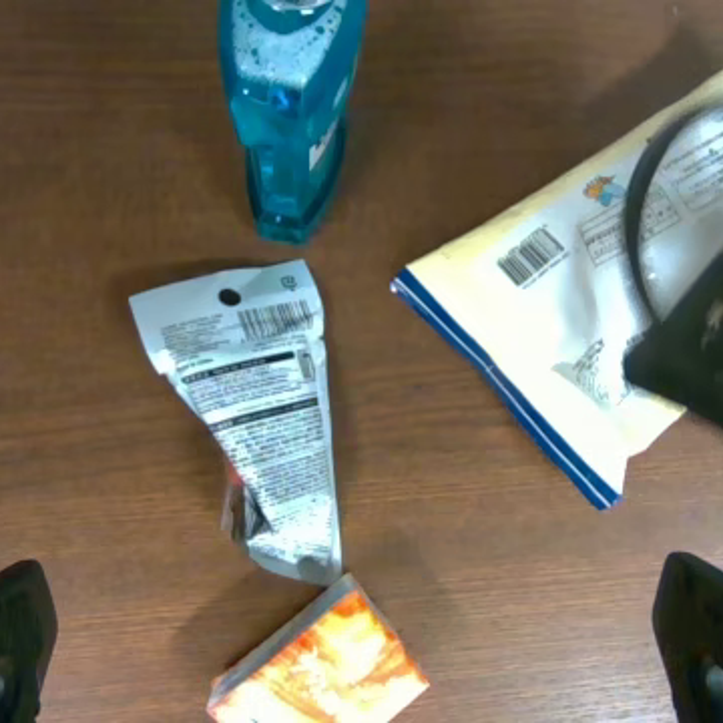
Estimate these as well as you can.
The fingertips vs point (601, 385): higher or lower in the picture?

lower

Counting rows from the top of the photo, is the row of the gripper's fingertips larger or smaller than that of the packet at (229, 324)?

larger

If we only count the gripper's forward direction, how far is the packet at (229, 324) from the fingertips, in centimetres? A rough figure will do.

18

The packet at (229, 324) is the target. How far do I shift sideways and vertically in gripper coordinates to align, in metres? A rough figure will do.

left: 0.05, down: 0.03

